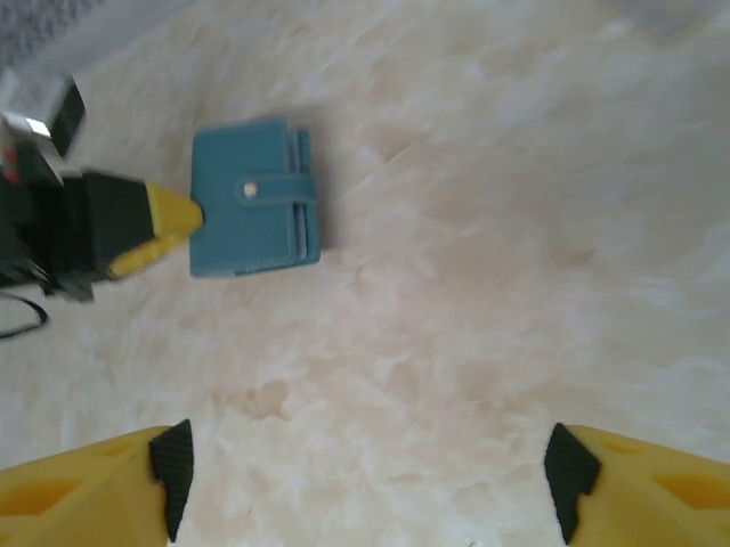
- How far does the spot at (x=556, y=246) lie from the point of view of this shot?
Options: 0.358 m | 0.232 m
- 0.232 m
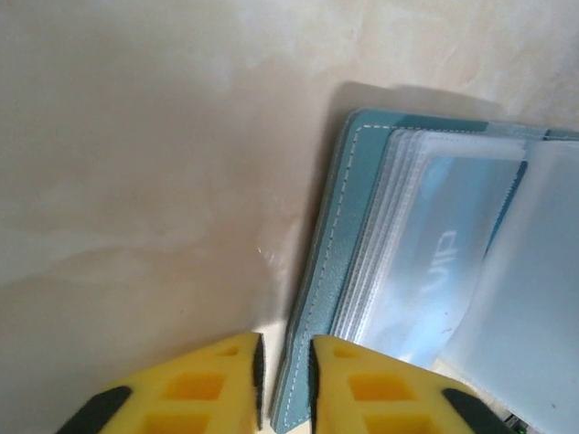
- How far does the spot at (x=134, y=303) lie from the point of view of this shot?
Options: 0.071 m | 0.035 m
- 0.071 m
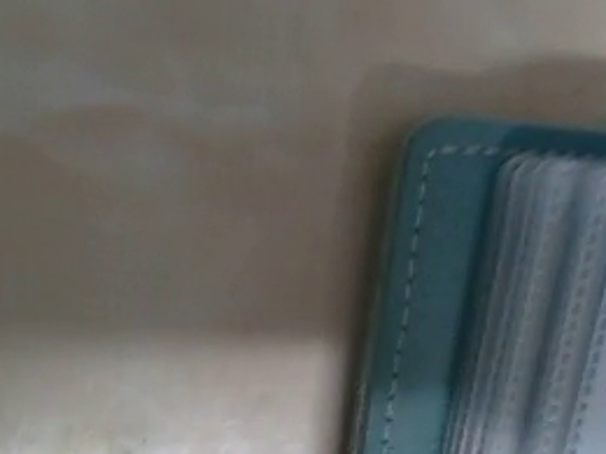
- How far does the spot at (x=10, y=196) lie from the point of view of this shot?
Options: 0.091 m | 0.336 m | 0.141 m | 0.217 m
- 0.091 m
